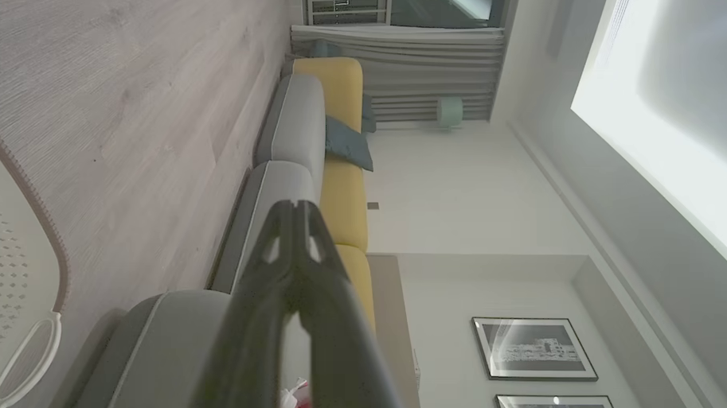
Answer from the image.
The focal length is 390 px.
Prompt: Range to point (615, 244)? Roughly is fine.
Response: Roughly 328 cm.

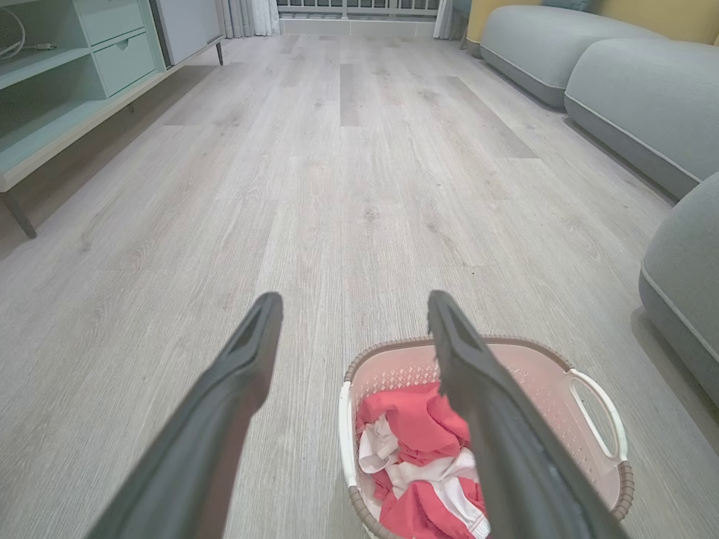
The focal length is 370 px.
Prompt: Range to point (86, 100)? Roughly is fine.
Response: Roughly 115 cm.

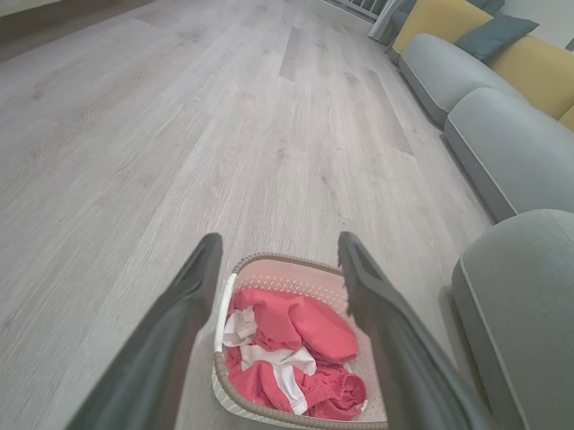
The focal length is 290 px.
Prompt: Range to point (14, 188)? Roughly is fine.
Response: Roughly 59 cm.

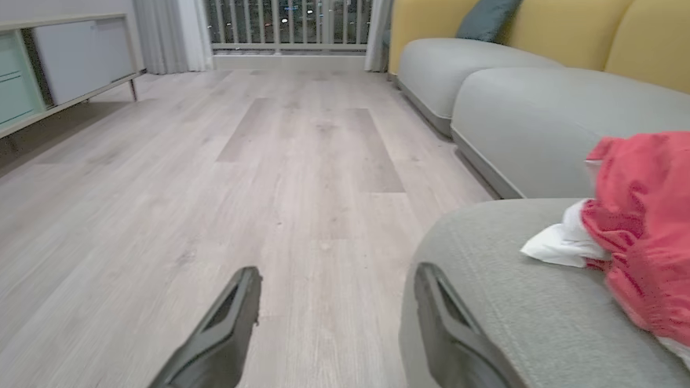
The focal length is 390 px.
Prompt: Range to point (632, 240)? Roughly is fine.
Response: Roughly 31 cm.

